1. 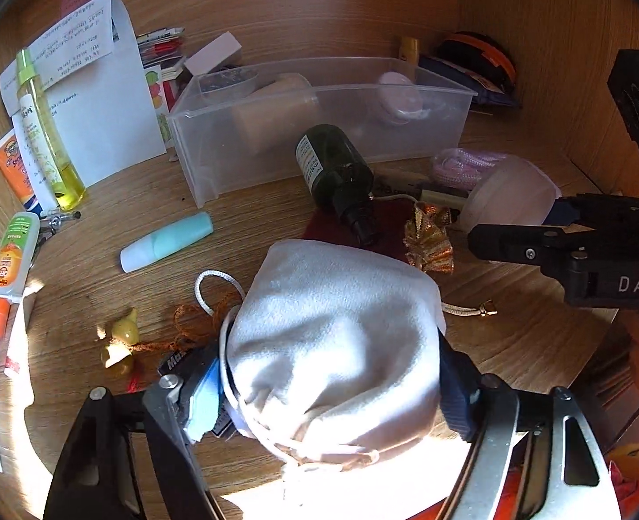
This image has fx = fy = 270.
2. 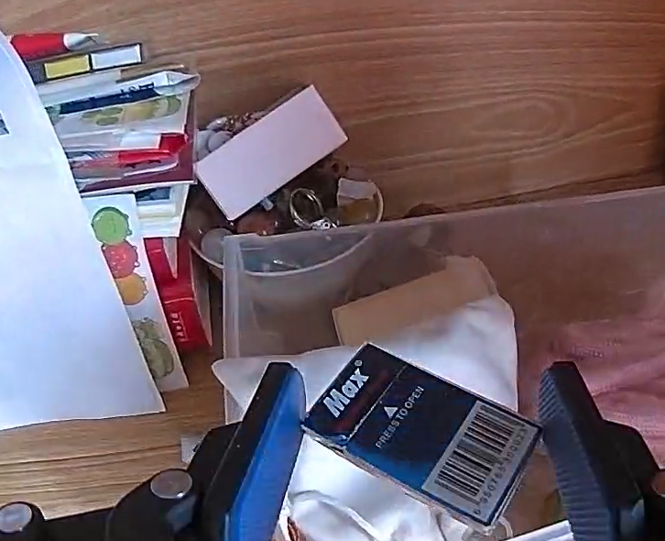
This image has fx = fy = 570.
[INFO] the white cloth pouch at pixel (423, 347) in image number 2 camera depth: 0.183 m.
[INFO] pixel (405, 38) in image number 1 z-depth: 0.328 m.
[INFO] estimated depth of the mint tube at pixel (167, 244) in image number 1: 0.158 m.
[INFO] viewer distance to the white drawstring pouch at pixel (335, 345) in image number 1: 0.087 m.
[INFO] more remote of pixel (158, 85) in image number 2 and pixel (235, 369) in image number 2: Pixel (158, 85) in image number 2.
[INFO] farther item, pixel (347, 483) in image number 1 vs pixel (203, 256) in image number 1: Pixel (203, 256) in image number 1.
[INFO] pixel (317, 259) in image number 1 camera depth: 0.112 m.
